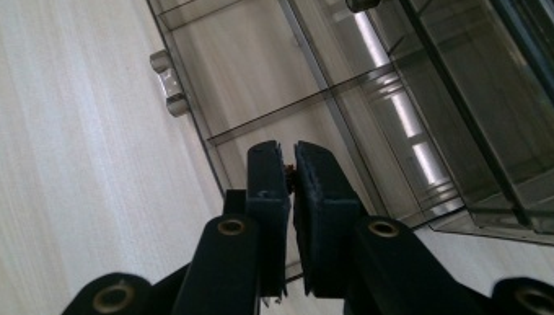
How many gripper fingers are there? Two fingers
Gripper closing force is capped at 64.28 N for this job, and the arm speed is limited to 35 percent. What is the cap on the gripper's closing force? The gripper's closing force is capped at 64.28 N.
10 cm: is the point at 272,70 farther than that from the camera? yes
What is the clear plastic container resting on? It is resting on a pale surface with a wood-grain look.
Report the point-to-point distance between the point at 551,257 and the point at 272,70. 17 cm
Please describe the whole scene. A black gripper points toward a clear, smoky-tinted plastic container split into compartments. The container sits on a pale wood-grain surface. Something small and reddish-brown shows between the gripper's fingertips.
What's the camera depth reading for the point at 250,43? 19 cm
